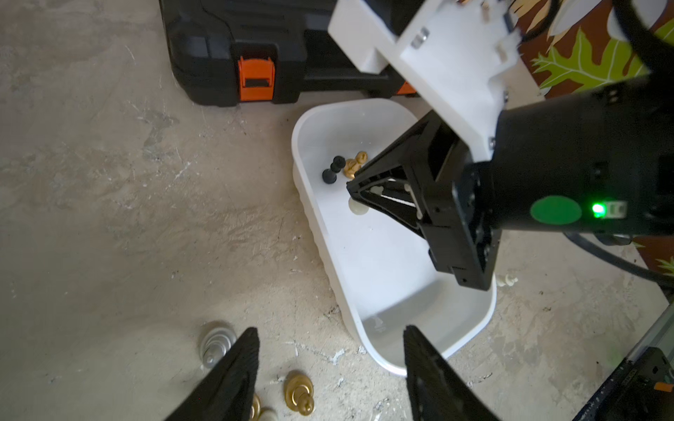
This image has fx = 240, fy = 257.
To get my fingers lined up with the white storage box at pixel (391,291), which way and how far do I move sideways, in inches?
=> Right by 2.6 inches
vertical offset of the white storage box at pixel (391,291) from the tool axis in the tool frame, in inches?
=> Down by 4.5 inches
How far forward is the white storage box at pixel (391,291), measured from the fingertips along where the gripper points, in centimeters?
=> Approximately 13.7 centimeters
